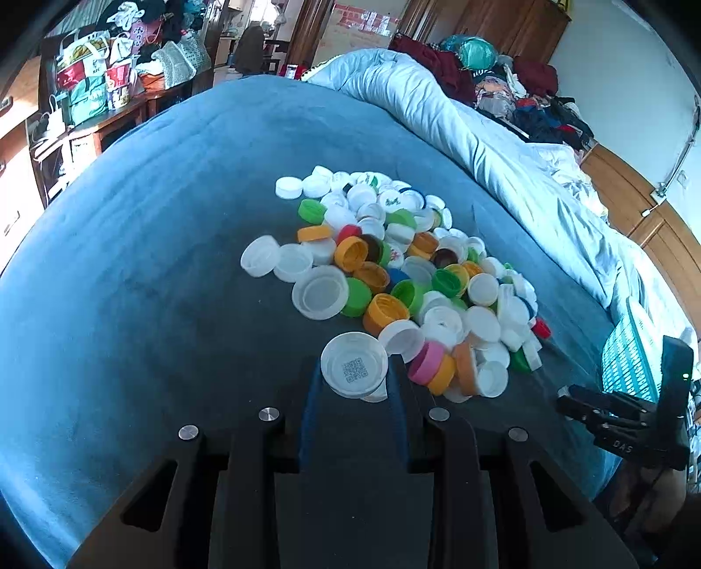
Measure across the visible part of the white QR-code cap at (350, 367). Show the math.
True size ≈ 3.1 cm
Opposite edges: (336, 392), (370, 335)
Size in pixels = √((370 − 336)² + (392 − 335)²) = 66 px
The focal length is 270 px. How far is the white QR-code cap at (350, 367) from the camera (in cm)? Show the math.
Depth = focal length × true size / size in pixels = 270 × 3.1 / 66 = 12.7 cm
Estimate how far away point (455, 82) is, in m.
1.109
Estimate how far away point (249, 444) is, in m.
0.063
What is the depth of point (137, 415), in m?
0.105
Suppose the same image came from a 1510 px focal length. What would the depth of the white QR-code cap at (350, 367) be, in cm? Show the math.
Depth = focal length × true size / size in pixels = 1510 × 3.1 / 66 = 70.9 cm
